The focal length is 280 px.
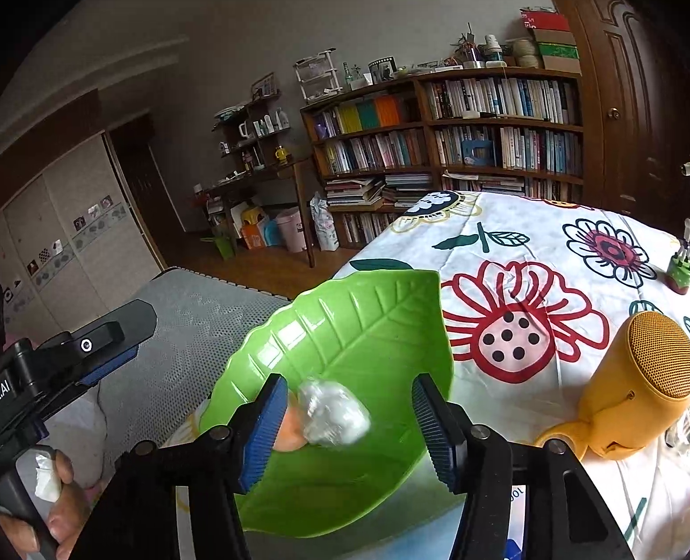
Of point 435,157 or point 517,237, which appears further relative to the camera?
point 435,157

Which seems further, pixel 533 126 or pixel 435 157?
pixel 435 157

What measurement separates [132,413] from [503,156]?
6.175 ft

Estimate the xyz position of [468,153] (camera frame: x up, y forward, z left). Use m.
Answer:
(0.661, 1.194, -0.615)

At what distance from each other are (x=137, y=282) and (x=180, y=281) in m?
1.48

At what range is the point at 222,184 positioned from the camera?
2179 mm

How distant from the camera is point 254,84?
1.78m

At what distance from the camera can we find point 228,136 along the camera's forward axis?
6.932ft

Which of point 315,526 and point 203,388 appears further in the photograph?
point 203,388

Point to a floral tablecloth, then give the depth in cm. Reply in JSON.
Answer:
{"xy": [551, 243], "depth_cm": 27.7}

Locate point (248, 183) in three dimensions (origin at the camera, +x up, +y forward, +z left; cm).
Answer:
(74.1, 190.4, 72.2)

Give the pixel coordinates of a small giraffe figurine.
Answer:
(687,257)

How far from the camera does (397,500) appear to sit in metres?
0.13

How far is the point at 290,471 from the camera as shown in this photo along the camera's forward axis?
0.507 feet

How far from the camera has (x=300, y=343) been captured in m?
0.24

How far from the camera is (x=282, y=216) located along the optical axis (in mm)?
2124

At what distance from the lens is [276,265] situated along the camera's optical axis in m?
2.12

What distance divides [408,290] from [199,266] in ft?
9.71

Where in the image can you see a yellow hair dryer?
[640,386]

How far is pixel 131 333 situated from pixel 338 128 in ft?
5.87
